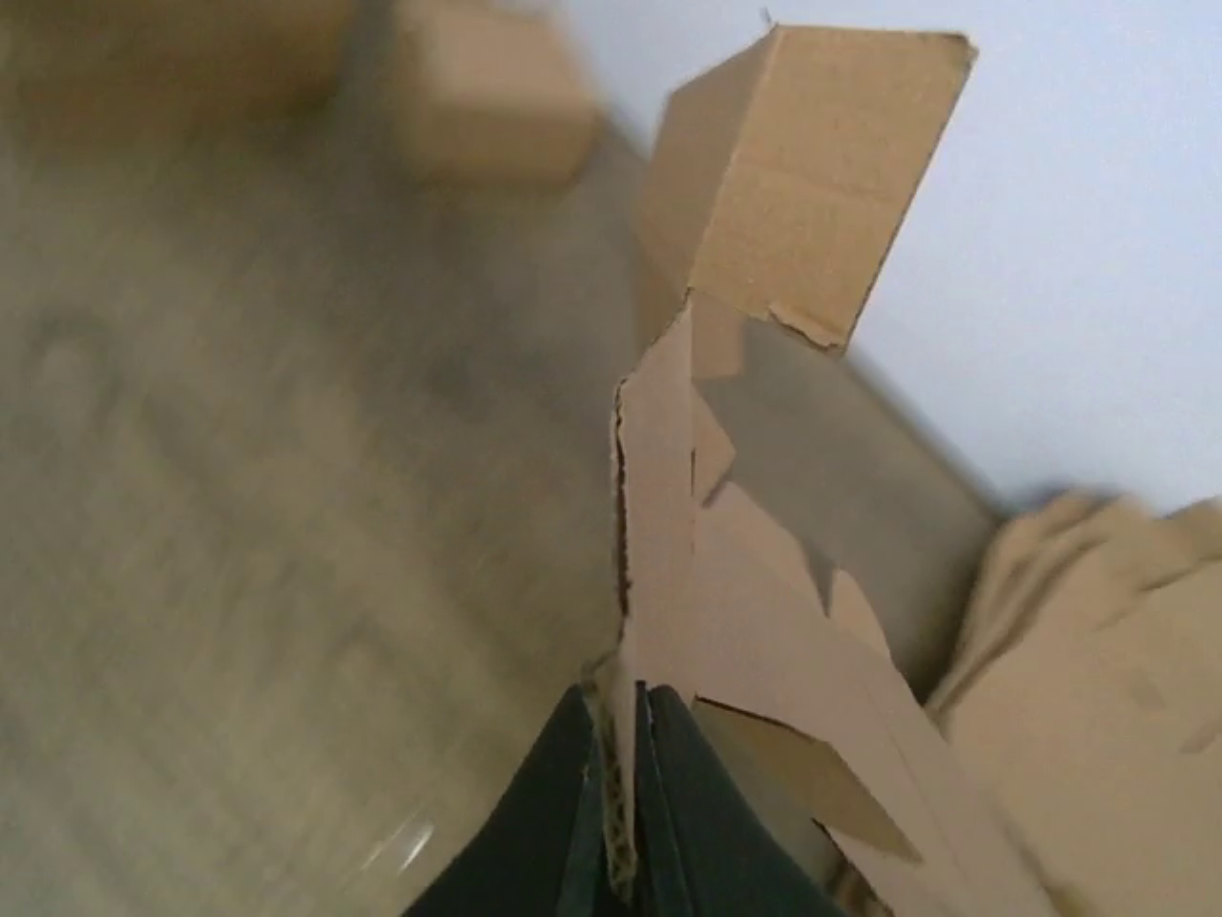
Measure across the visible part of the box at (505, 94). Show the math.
Actual span ≈ 13.7 cm
Endpoints: (391, 88), (595, 100)
Span in pixels = √((595 − 391)² + (100 − 88)²) = 204 px
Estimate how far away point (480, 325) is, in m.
0.433
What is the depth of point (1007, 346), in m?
0.523
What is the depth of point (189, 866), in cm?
26.5
